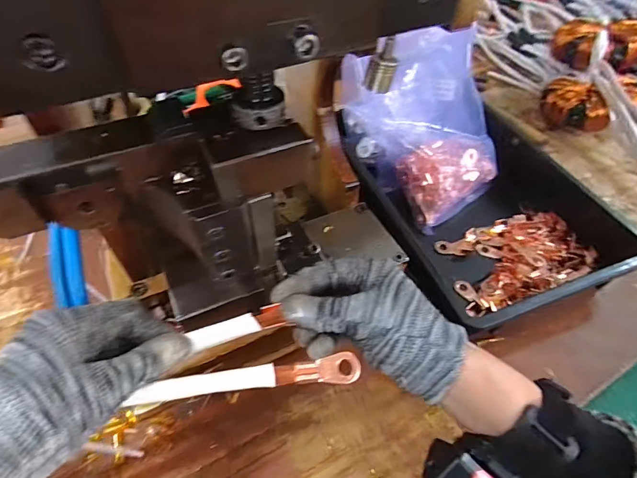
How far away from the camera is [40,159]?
192 mm

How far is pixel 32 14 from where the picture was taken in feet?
0.410

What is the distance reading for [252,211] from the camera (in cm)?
22.4

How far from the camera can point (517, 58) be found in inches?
29.45

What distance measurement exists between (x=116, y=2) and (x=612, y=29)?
2.515ft

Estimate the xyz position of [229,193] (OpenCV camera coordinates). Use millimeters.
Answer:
(-48, -25, 206)

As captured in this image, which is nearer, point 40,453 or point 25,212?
point 40,453

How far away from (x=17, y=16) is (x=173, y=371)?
0.869 feet

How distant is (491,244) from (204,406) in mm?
378

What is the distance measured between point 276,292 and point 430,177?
292mm

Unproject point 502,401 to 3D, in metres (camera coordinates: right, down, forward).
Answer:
(0.116, 0.102, 0.238)

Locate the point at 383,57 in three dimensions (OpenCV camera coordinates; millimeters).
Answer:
(56, -156, 325)

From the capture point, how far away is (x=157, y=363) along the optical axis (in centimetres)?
21.1

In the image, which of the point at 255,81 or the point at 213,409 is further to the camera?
the point at 213,409

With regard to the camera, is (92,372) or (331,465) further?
(331,465)

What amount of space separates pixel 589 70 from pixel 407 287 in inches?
23.66

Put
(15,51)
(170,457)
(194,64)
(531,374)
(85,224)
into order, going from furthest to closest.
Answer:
(531,374) → (170,457) → (85,224) → (194,64) → (15,51)

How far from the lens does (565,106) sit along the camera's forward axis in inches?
23.36

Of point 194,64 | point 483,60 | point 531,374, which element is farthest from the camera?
point 483,60

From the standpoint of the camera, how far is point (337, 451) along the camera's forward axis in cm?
33.1

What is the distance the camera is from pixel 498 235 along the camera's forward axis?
0.474 m

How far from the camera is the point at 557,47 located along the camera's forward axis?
25.48 inches

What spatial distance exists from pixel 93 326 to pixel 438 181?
0.395 m
